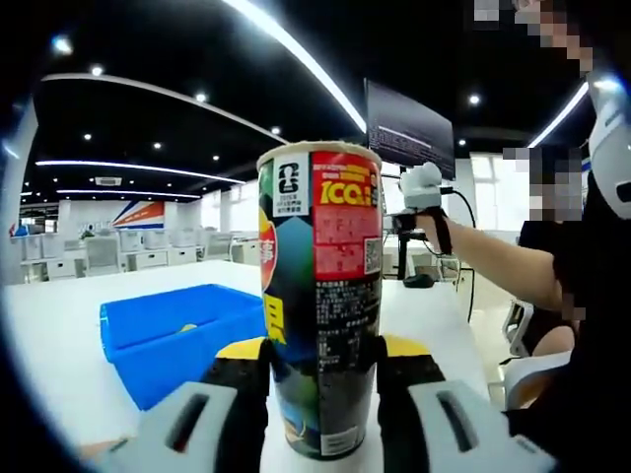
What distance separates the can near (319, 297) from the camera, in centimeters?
8 centimeters, roughly.
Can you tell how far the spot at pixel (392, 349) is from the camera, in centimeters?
It's roughly 8 centimeters from the lens.
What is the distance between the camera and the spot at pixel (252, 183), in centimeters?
About 560 centimeters from the camera.
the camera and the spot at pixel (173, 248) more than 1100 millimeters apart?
Yep.
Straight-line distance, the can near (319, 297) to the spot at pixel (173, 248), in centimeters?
Approximately 253 centimeters.
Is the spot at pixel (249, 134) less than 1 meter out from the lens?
Nope.
